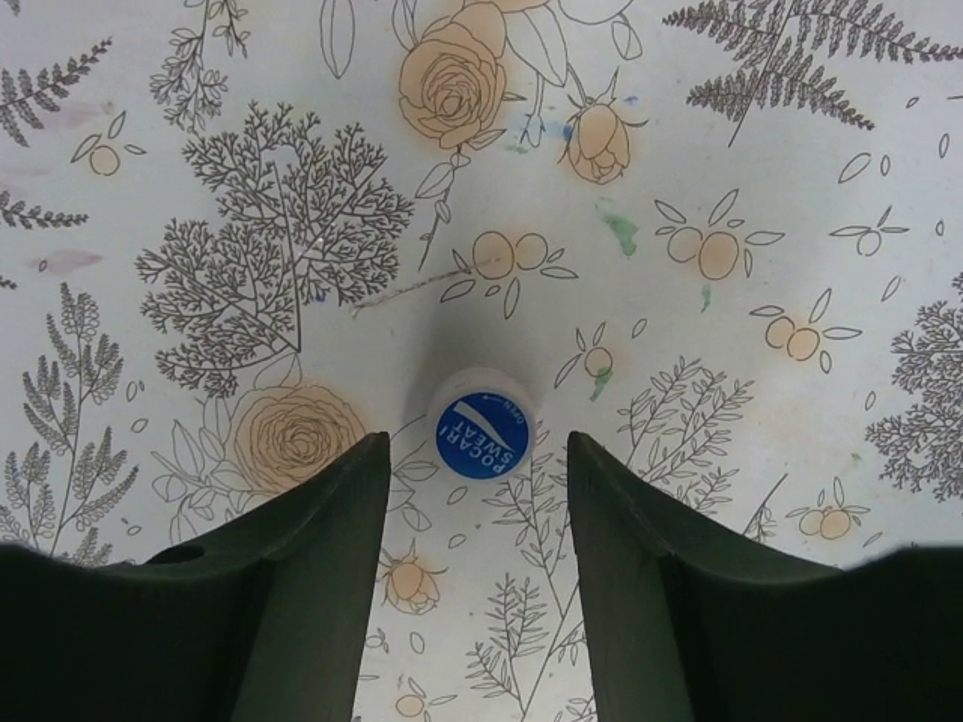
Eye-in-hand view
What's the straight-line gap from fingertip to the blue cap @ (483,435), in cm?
0.6

